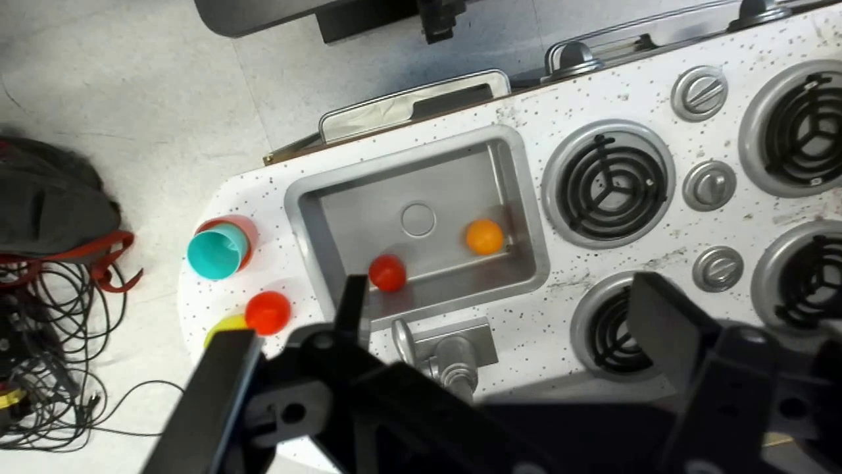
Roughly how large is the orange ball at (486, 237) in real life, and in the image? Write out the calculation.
True size ≈ 4.5 cm
Opposite edges: (464, 237), (504, 237)
Size in pixels = 504 - 464 = 40 px
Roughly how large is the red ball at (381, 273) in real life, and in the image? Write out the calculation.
True size ≈ 4.4 cm
Opposite edges: (368, 273), (406, 273)
Size in pixels = 406 - 368 = 38 px
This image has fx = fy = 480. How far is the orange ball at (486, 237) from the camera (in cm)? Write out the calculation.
Distance = focal length × true size / size in pixels = 480 × 4.5 / 40 = 54.0 cm
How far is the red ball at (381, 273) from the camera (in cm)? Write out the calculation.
Distance = focal length × true size / size in pixels = 480 × 4.4 / 38 = 55.6 cm
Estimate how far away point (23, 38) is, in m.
0.97
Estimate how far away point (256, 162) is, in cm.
104.8
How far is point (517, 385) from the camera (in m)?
0.56
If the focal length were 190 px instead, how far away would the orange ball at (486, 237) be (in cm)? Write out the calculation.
Distance = focal length × true size / size in pixels = 190 × 4.5 / 40 = 21.4 cm
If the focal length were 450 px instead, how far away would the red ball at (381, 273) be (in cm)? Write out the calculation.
Distance = focal length × true size / size in pixels = 450 × 4.4 / 38 = 52.1 cm
